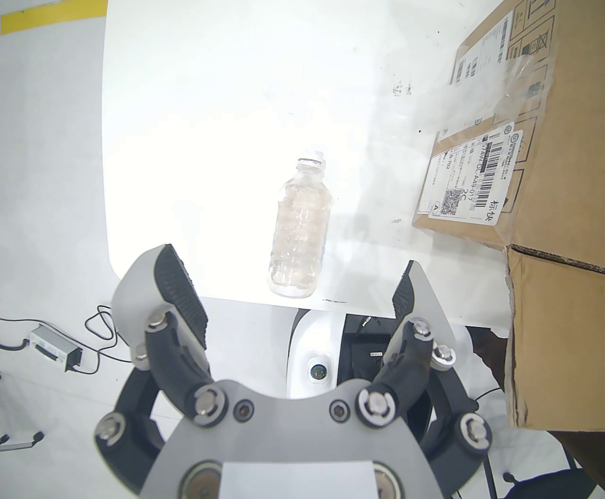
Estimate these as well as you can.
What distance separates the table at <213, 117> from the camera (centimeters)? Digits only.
30
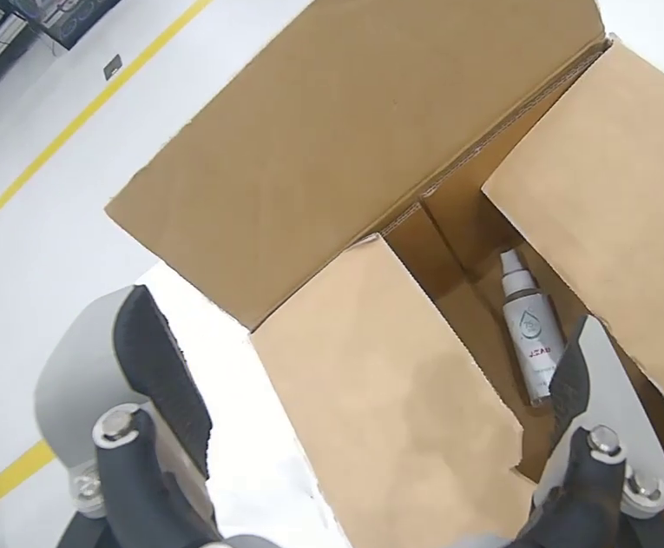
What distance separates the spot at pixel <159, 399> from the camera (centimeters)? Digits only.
10
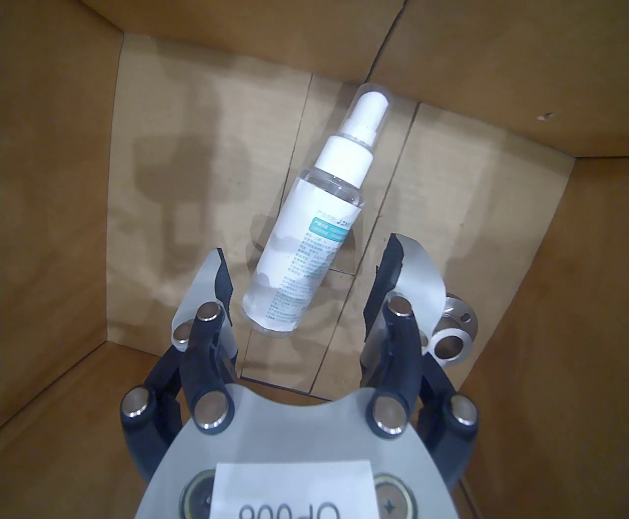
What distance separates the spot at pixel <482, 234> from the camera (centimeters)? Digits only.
15
